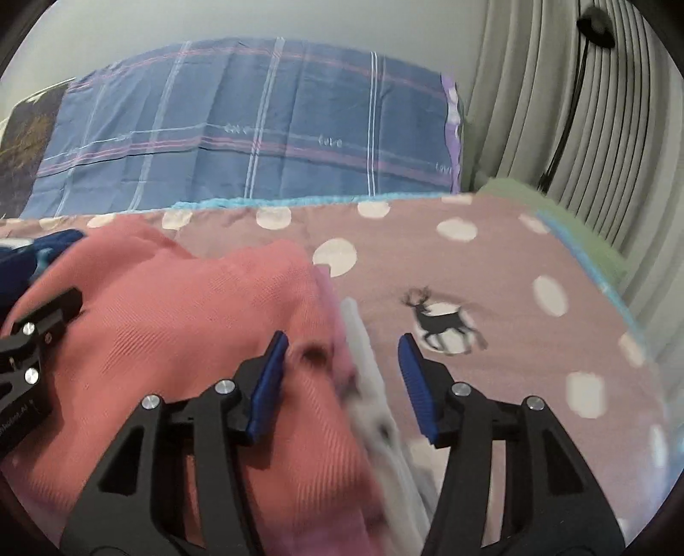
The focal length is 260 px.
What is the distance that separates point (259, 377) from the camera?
0.08 meters

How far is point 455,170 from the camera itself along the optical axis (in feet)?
2.47

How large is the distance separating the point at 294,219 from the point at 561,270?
0.46 meters

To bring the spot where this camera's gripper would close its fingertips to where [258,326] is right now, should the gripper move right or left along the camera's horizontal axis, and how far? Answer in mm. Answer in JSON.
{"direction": "left", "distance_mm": 48}

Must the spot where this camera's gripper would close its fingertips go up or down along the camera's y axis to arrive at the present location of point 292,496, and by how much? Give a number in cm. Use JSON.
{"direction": "down", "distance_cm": 3.9}

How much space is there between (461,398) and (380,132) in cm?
74.7

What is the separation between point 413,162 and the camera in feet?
2.32

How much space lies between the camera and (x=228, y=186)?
55.2cm

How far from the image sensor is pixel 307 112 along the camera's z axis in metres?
0.60

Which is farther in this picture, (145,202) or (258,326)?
(145,202)

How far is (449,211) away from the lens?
450 millimetres

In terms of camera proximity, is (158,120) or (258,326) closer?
(258,326)

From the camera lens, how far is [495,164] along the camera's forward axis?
2.915ft

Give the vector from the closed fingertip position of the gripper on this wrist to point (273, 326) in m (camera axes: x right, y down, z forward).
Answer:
(-0.039, -0.007, 0.009)

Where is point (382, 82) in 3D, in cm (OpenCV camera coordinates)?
(12.4, -59.0, 66.0)

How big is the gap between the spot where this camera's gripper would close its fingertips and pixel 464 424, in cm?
7.9

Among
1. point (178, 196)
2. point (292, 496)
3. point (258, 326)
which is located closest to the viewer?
point (292, 496)

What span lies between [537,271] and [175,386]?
42.0 cm

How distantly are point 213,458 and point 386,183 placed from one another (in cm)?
71.2

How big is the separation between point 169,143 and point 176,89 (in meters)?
0.18

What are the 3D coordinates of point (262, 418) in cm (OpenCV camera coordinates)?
(-2.6, 4.6, 7.2)

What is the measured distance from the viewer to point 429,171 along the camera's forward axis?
0.72 metres

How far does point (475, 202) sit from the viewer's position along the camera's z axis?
49.3 centimetres

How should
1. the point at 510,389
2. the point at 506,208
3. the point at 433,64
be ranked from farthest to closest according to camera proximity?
the point at 433,64
the point at 506,208
the point at 510,389

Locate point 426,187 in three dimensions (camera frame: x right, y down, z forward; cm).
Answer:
(24.7, -25.0, 72.1)

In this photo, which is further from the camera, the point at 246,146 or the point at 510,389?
the point at 246,146

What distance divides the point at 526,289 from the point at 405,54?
3.125 ft
